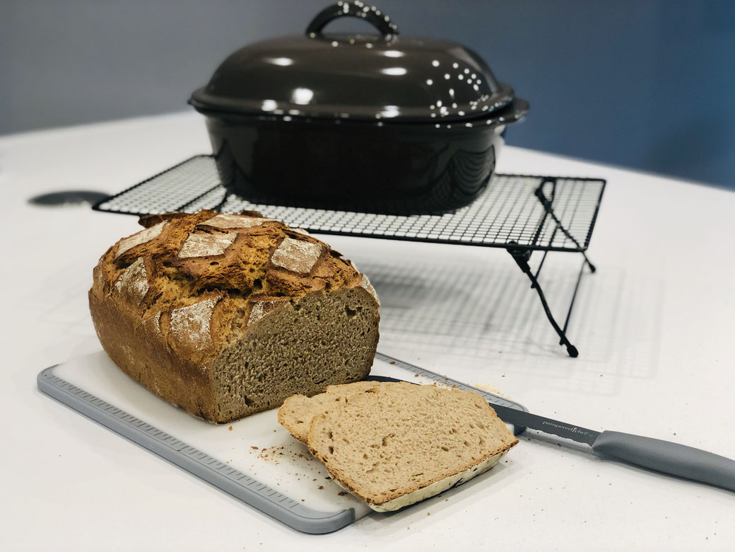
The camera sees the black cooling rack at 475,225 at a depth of 98.9 cm.
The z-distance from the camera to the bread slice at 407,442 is 73.7 cm.
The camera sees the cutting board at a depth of 76.8 cm.
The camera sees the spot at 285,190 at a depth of 96.8 cm.
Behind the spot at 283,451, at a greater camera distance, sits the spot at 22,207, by 53.5 cm.
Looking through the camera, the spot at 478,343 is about 94.7 cm away.
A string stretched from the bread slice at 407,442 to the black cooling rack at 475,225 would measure 29.6 cm.
